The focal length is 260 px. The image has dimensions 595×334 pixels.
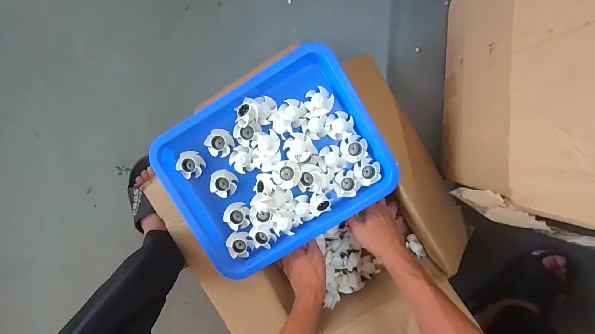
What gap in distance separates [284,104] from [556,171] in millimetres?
326

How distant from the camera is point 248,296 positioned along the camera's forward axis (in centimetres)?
48.3

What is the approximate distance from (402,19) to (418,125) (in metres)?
0.208

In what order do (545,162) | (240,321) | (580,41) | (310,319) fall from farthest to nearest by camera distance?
1. (240,321)
2. (310,319)
3. (545,162)
4. (580,41)

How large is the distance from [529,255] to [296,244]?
46.1 centimetres

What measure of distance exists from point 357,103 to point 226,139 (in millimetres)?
215

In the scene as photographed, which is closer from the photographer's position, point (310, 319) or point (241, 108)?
point (310, 319)

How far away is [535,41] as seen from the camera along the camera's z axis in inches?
9.36

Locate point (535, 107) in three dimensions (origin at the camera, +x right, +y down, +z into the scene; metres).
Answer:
(0.222, -0.056, 0.242)

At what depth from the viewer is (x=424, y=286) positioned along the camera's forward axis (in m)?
0.328

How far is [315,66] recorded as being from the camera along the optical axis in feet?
1.307

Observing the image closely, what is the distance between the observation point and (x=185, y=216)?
1.383 ft

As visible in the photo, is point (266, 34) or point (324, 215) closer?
point (324, 215)

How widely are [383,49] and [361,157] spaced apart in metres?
0.245

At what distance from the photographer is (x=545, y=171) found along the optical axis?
23.5 centimetres

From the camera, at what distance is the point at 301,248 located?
0.439 m

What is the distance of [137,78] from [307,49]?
0.560m

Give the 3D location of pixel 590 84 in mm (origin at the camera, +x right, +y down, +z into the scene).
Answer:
(228, -64, 202)

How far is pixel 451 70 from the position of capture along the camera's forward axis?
473mm

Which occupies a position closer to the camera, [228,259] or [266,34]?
[228,259]

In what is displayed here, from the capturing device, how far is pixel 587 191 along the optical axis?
0.207 meters

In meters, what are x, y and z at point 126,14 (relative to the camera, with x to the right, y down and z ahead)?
(-0.382, -0.342, 0.581)

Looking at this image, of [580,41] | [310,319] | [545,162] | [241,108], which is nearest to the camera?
[580,41]
